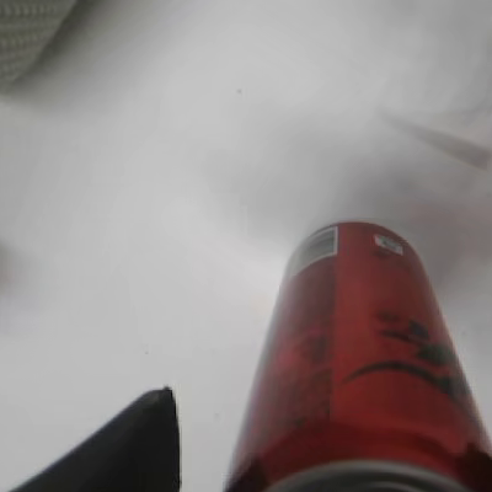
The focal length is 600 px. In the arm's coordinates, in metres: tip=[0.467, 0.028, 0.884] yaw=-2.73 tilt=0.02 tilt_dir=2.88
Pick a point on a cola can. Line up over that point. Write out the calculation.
Cola can: pixel (361, 383)
Going straight down, the gripper lands at: (344, 441)
Gap right in the image ≈ 0.003 m
Gap up in the image ≈ 0.016 m
Image right, in the arm's axes = (cos(yaw), sin(yaw)) = (cos(-2.73), sin(-2.73)) = (-0.916, -0.400)
Image up, in the arm's axes = (-sin(yaw), cos(yaw)) = (0.400, -0.916)
Move = gap right * image right + gap up * image up = 0.003 * (-0.916, -0.400) + 0.016 * (0.400, -0.916) = (0.004, -0.016) m
New position = tip + move = (0.467, 0.028) + (0.004, -0.016) = (0.471, 0.012) m
Length of the move = sqrt(0.004^2 + (-0.016)^2) = 0.016 m
Lined up to begin with (within 0.02 m)? 0.016 < 0.02, so yes
